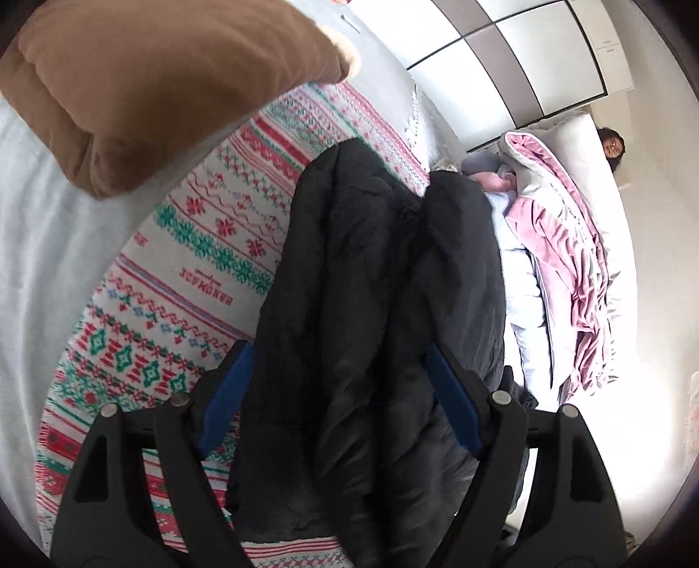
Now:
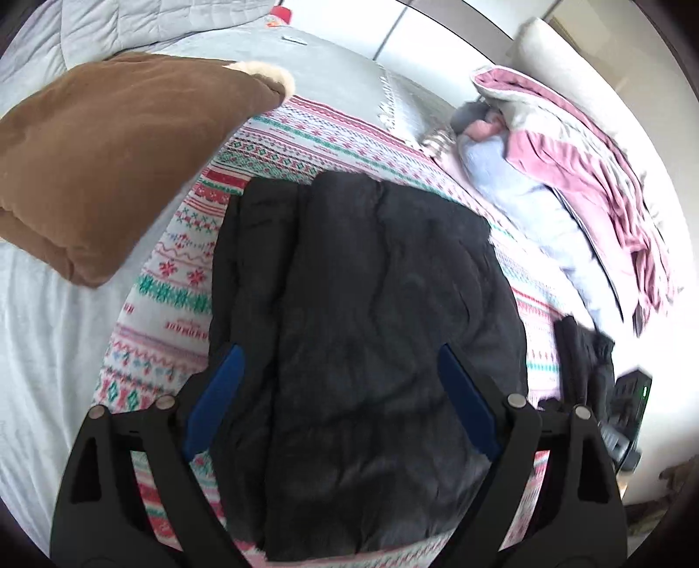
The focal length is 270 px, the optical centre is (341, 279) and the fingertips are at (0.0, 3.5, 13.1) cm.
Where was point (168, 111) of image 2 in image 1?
[256, 38]
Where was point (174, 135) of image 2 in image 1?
[258, 65]
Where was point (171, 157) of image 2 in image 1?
[248, 86]
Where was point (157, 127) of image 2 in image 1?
[244, 48]
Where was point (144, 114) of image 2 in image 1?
[233, 29]
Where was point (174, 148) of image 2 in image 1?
[254, 78]
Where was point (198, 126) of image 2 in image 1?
[277, 68]
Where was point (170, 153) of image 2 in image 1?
[249, 81]
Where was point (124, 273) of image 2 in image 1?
[144, 194]
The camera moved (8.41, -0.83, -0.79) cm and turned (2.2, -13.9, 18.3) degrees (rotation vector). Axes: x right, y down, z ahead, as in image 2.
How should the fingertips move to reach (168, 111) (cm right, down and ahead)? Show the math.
In image 1: (256, 38)
Lens distortion: too large to triangulate
Depth ≈ 18.4 cm
Right of the camera ≈ -16.9 cm
Down from the camera ≈ -16.4 cm
Offset = (right, down, depth) − fingertips = (-16.9, -16.4, 18.4) − (0.0, 3.5, 13.1) = (-16.9, -19.9, 5.3) cm
If I closed now, would that point be between the fingertips? no
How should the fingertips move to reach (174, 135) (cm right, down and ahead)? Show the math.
In image 1: (258, 65)
Lens distortion: too large to triangulate
Depth ≈ 19.0 cm
Right of the camera ≈ -15.6 cm
Down from the camera ≈ -13.4 cm
Offset = (right, down, depth) − fingertips = (-15.6, -13.4, 19.0) − (0.0, 3.5, 13.1) = (-15.6, -16.9, 5.9) cm
If I closed now, would that point be between the fingertips? no
